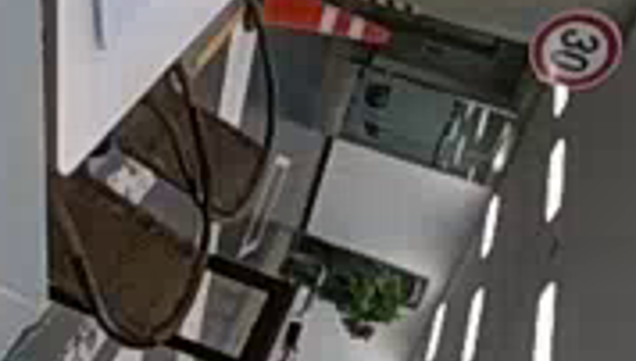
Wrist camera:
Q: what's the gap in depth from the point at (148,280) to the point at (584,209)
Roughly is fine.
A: It's 4.8 metres deeper.
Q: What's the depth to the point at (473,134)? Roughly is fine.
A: Somewhere near 9.1 metres.
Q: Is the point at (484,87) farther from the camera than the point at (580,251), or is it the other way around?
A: It's the point at (484,87).
